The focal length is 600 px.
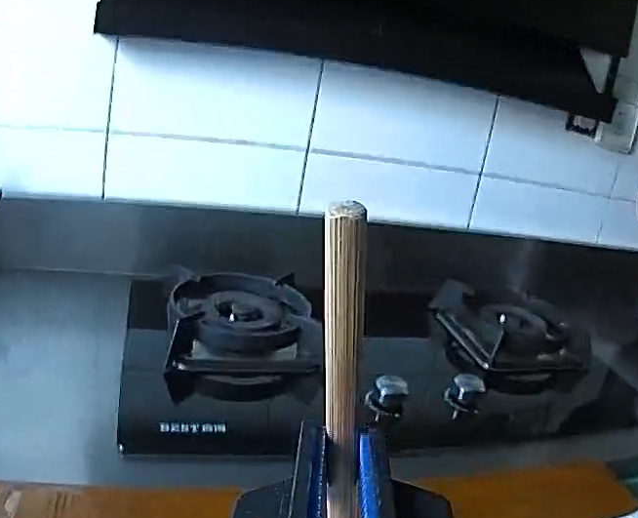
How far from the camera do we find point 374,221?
1.04 metres

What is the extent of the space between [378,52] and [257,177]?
284 millimetres

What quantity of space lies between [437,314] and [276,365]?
34.2 cm

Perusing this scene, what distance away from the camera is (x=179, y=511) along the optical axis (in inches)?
18.95

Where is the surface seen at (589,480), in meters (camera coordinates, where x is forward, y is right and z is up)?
(0.601, 0.306, -0.249)

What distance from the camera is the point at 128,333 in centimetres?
77.3

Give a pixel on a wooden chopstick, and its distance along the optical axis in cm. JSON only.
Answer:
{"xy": [341, 341], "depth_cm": 11.1}

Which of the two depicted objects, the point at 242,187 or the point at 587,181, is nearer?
the point at 242,187

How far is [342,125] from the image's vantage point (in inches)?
38.86

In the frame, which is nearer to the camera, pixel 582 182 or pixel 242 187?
pixel 242 187

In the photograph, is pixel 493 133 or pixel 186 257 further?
pixel 493 133

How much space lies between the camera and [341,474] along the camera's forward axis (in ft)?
0.38

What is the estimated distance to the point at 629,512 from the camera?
545 mm

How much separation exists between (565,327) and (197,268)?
60.5cm

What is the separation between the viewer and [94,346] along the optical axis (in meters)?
0.73

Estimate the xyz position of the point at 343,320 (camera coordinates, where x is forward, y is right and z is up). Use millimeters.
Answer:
(110, 5, -11)

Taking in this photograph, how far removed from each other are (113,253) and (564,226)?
86.6 centimetres

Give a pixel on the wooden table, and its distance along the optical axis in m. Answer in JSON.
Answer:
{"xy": [25, 515], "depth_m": 0.434}

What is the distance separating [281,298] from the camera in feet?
2.75
